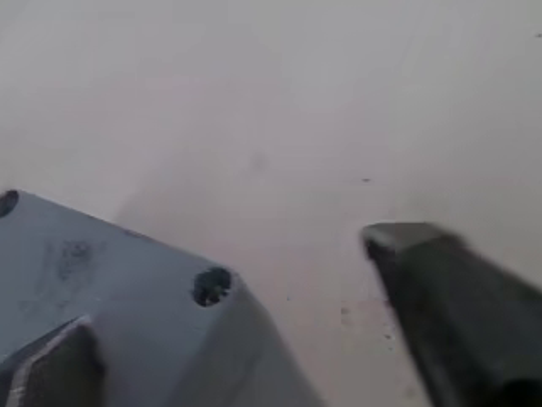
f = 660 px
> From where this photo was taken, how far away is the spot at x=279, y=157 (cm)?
19.7 centimetres
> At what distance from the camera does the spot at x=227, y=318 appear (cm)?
10.5 centimetres
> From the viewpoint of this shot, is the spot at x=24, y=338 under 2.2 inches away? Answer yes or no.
no
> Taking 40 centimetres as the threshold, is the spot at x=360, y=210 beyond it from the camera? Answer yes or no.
no
